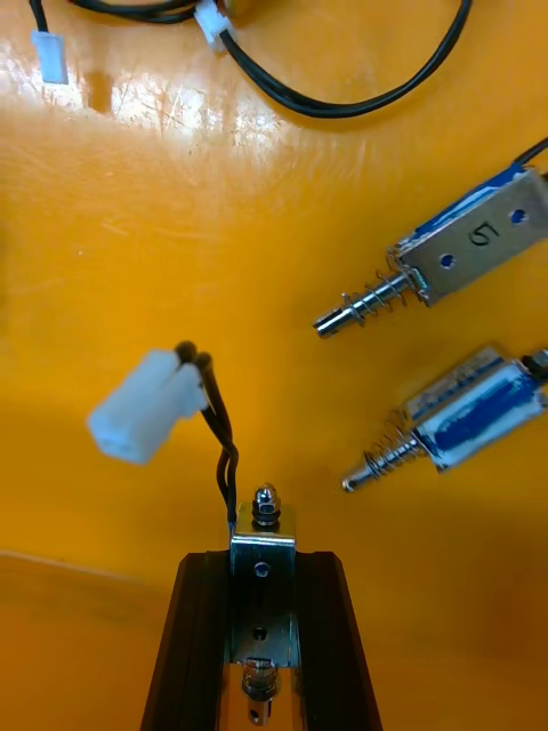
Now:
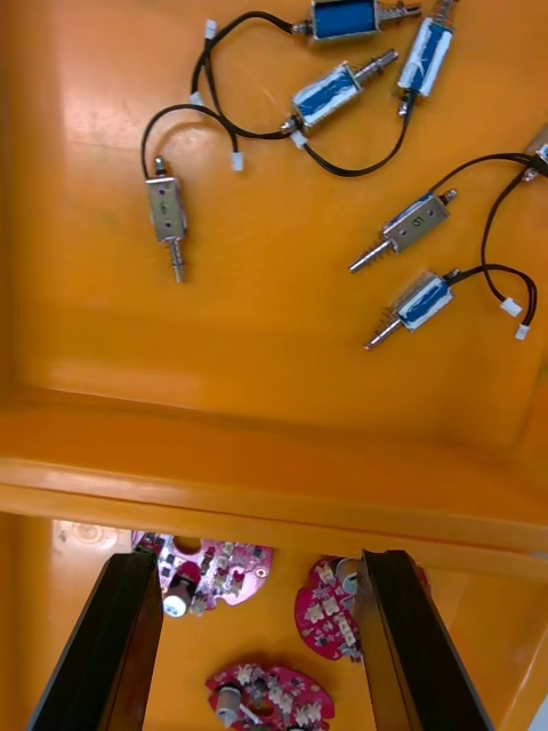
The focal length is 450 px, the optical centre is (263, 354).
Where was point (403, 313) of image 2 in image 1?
[428, 432]
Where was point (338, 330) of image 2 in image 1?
[290, 444]
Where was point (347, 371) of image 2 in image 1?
[305, 520]
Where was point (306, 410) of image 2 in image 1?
hidden
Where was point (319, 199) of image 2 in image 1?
[258, 168]
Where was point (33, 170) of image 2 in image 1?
out of view
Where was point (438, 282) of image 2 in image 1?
[515, 375]
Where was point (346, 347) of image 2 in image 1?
[305, 477]
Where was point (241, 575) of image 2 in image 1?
out of view
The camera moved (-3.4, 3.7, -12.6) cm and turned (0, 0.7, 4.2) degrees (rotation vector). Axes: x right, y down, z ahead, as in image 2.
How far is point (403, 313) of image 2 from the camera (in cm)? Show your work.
Same point in image 1: (428, 432)
Lens distortion: small
Corrected for the turn = (428, 432) rotated by (0, -0.7, -4.2) degrees = (427, 420)
Shift in y = 420 − 313 = 107 px
Pixels from centre = 420 − 354 = 66 px
Depth = (focal length × move down − pixels from centre × move ahead) / shift = (450 × 3.7 − 66 × (-12.6)) / 107 = (1665 − (-831.6)) / 107 = 2496.6 / 107 = 23.3 cm
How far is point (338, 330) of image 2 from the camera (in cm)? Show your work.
Same point in image 1: (290, 444)
Lens distortion: small
Corrected for the turn = (290, 444) rotated by (0, -0.7, -4.2) degrees = (291, 442)
Shift in y = 442 − 330 = 112 px
Pixels from centre = 442 − 354 = 88 px
Depth = (focal length × move down − pixels from centre × move ahead) / shift = (450 × 3.7 − 88 × (-12.6)) / 112 = (1665 − (-1108.8)) / 112 = 2773.8 / 112 = 24.8 cm
